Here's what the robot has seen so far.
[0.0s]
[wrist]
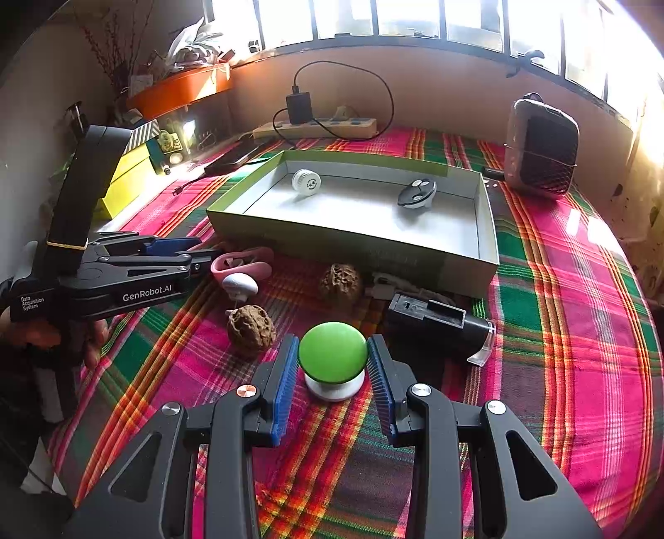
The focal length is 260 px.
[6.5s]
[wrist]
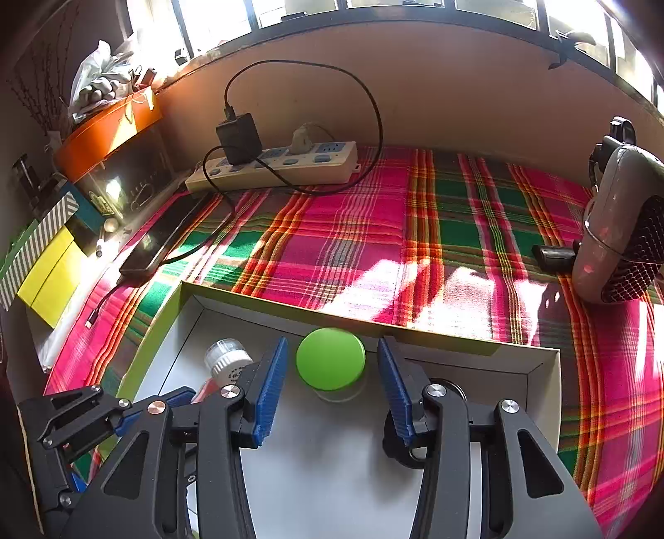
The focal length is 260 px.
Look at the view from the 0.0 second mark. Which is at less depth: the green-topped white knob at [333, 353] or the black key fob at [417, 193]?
the green-topped white knob
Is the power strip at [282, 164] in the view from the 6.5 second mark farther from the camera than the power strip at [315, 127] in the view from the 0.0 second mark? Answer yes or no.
no
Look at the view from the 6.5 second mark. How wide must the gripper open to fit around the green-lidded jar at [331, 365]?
3.3cm
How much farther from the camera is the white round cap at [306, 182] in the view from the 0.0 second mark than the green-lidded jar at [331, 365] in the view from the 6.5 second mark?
14.2cm
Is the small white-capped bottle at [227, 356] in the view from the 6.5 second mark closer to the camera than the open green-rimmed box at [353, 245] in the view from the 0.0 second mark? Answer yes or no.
yes
